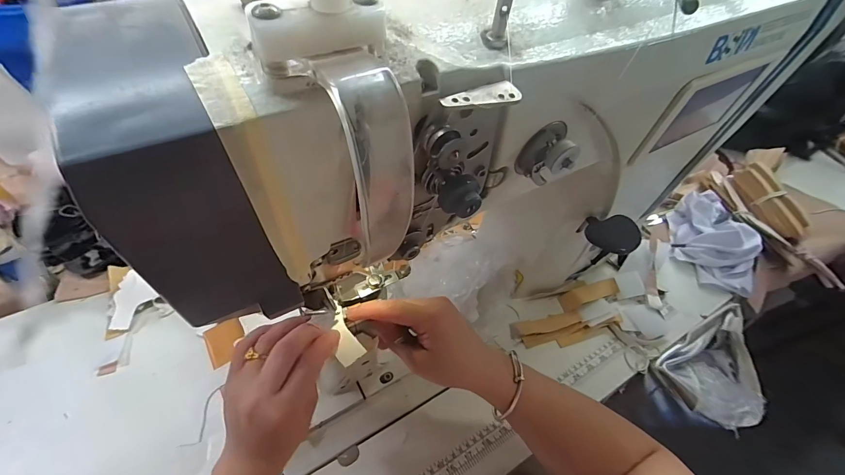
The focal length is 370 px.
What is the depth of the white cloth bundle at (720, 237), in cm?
65.0
